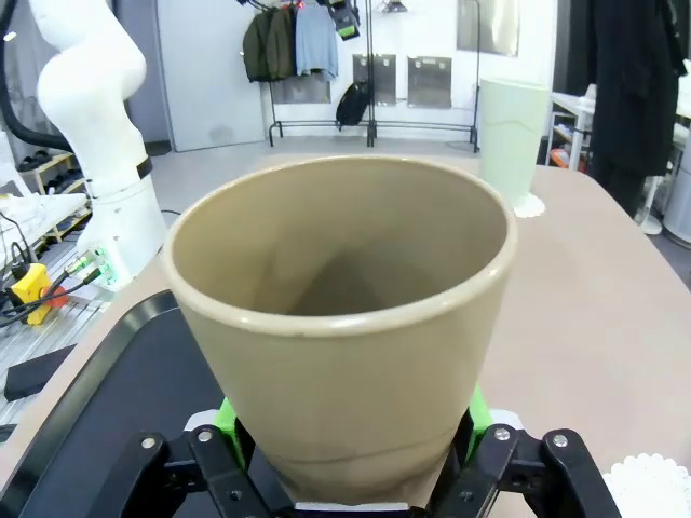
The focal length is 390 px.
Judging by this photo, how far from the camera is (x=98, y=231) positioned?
537 mm

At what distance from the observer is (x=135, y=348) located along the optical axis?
279 mm

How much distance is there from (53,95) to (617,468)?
2.174ft

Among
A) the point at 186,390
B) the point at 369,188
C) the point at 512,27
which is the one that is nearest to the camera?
the point at 369,188

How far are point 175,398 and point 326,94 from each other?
381.6 cm

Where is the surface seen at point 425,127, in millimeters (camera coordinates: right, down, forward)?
(731, -1374, 3610)

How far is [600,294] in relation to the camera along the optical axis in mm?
320

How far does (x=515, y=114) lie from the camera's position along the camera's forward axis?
393mm

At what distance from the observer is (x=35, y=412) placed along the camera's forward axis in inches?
8.29

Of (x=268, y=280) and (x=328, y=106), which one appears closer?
(x=268, y=280)

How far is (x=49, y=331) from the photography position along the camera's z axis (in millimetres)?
500

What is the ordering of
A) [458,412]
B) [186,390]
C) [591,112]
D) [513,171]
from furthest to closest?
[591,112], [513,171], [186,390], [458,412]

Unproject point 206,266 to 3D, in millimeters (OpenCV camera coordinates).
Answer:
(-37, -1, 97)

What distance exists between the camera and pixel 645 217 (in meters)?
2.17

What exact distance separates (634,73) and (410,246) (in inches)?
73.07

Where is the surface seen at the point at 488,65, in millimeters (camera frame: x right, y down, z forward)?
(1278, -1891, 3149)

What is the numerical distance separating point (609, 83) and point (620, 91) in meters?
0.08

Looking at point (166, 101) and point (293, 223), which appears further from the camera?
point (166, 101)

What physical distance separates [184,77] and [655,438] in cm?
433.4

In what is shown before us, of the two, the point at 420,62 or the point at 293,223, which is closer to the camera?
the point at 293,223

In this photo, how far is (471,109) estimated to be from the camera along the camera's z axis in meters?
3.42

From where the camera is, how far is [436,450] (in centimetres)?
9.7

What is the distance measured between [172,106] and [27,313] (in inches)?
153.08
